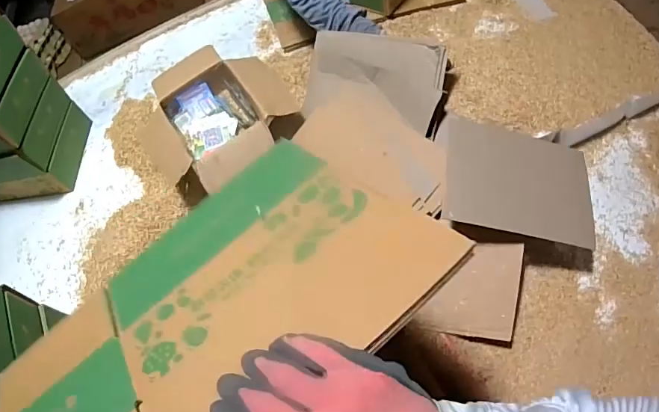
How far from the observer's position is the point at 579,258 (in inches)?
25.96

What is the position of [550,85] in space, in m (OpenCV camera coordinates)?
(0.388, -0.210, 0.719)

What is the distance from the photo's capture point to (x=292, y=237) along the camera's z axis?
1.193 ft

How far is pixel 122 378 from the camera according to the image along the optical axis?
323 mm

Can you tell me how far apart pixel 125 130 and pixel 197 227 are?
23.25 inches

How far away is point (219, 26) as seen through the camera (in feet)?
3.444

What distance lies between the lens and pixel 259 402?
23.3 centimetres

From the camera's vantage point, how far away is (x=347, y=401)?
217mm

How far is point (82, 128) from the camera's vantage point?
3.080ft

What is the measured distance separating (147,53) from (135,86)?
0.117m

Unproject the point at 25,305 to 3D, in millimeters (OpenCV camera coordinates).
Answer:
(-513, 170, 640)

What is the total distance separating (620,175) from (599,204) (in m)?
0.084

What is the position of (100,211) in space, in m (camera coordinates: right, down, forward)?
(-0.471, 0.012, 0.862)

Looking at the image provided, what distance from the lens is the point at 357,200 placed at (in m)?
0.360

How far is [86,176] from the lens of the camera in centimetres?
91.3
